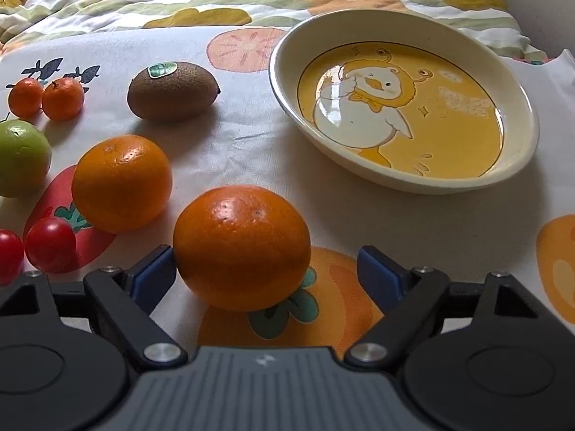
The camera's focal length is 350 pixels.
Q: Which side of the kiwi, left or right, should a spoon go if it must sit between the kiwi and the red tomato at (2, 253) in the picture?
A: Left
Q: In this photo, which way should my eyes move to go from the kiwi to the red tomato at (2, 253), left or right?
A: Left
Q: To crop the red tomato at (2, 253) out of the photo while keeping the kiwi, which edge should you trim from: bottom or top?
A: Bottom
